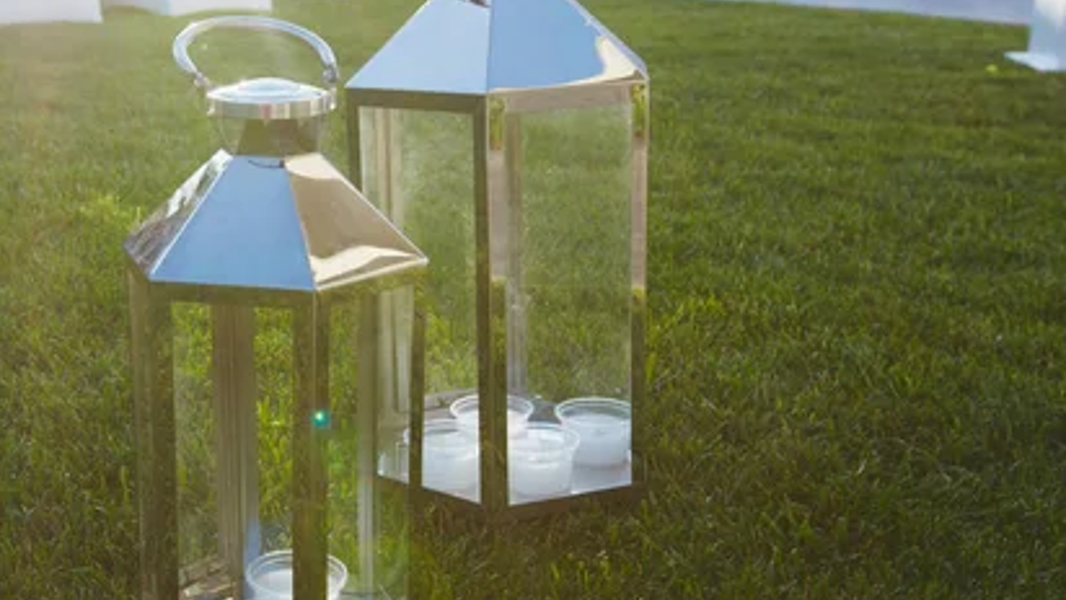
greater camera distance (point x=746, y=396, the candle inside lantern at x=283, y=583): point x=746, y=396
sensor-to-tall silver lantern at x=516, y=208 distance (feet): 7
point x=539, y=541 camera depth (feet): 7
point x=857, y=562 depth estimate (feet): 7
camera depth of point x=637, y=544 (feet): 7
